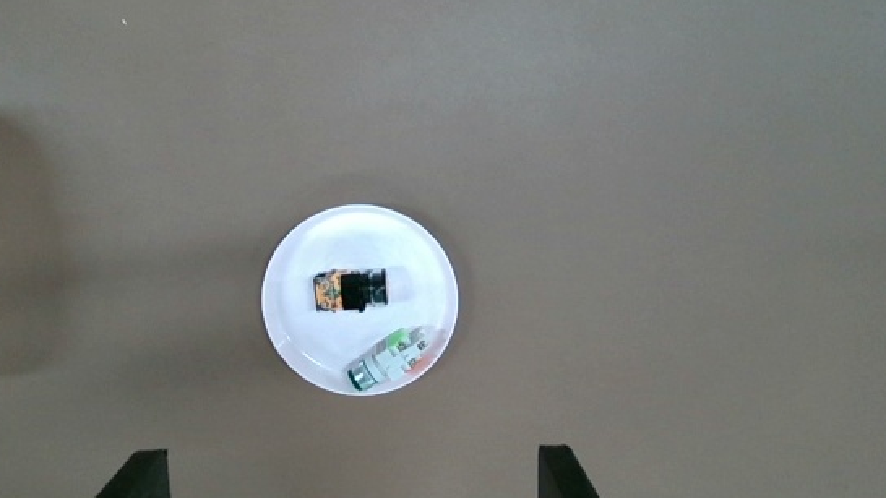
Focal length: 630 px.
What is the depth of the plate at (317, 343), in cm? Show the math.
Actual size ≈ 18.5 cm
Edges: (262, 300), (456, 300)
Size in the image = 456 − 262 = 194 px
Depth = focal length × actual size / size in the image = 630 × 18.5 / 194 = 60.1 cm
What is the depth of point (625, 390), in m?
0.622
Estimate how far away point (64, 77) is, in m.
0.578
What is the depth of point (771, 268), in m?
0.604
